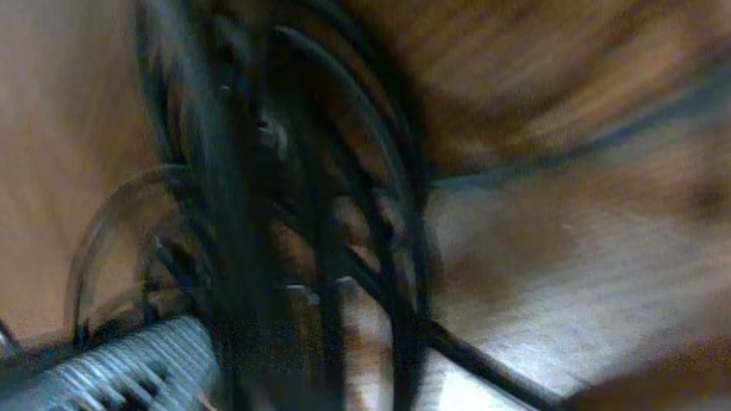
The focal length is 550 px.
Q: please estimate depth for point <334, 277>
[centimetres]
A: In this image, the depth of point <334, 277> is roughly 12.0 cm.
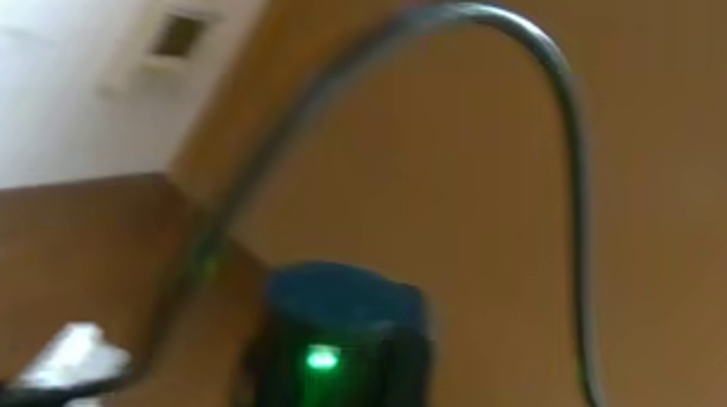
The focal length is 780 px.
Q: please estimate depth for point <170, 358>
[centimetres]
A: In this image, the depth of point <170, 358> is roughly 76.8 cm.
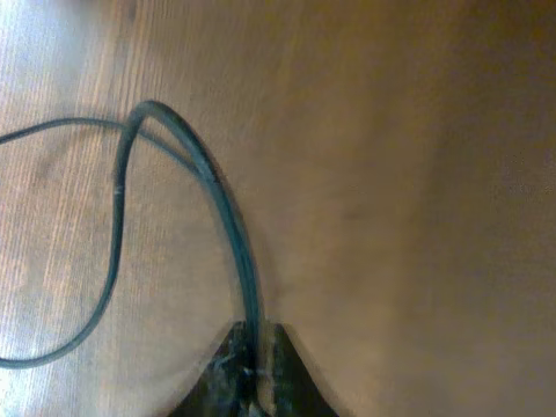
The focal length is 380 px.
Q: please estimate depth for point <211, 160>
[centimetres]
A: In this image, the depth of point <211, 160> is roughly 22.3 cm.
